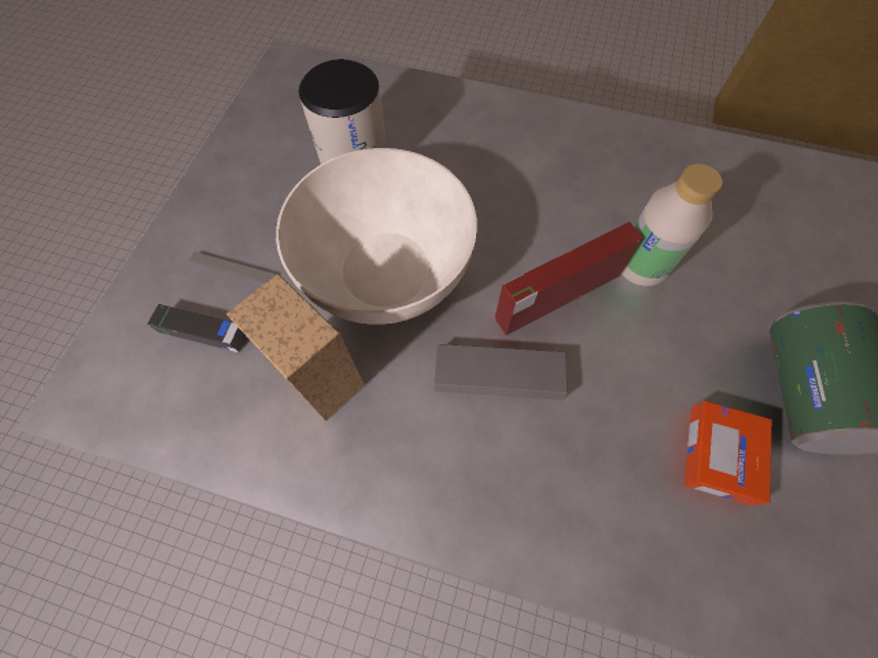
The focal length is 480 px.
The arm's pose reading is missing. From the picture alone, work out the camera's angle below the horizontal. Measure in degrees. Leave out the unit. 66
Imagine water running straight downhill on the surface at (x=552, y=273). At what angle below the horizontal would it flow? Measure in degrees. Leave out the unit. 1
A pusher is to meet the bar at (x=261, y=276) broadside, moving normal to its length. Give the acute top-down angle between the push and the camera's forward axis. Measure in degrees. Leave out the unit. 17
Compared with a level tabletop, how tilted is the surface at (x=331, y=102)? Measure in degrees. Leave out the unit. 1
